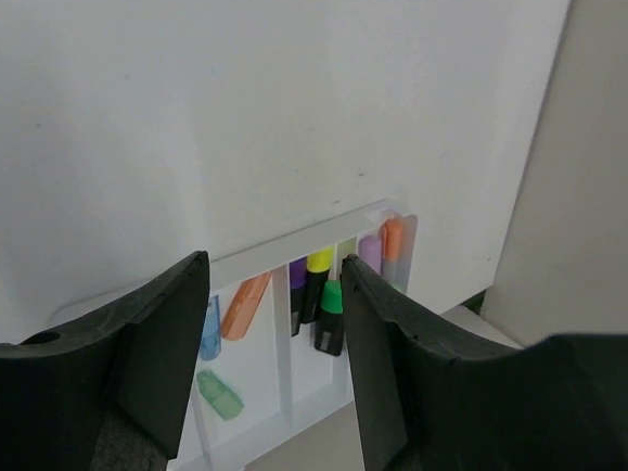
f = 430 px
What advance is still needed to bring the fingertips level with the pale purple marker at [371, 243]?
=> 18.8 centimeters
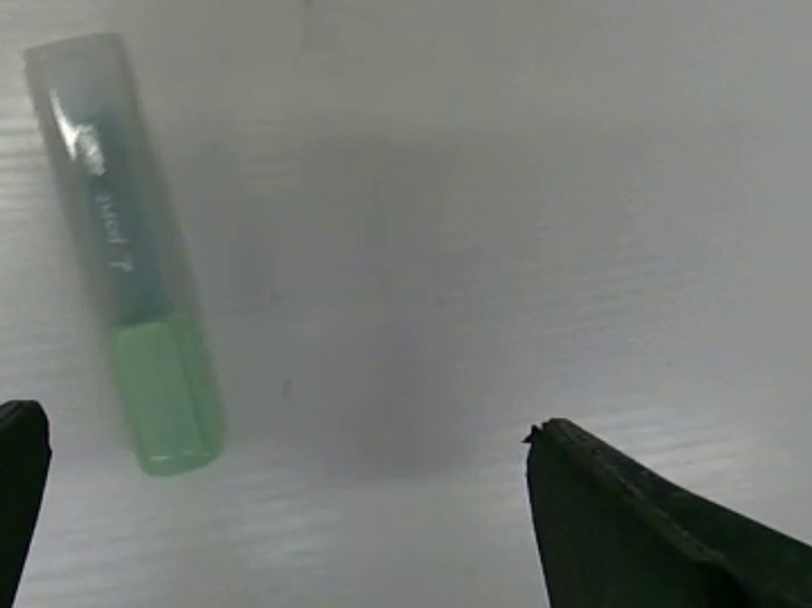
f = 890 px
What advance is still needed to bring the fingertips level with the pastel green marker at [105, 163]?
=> 9.5 centimeters
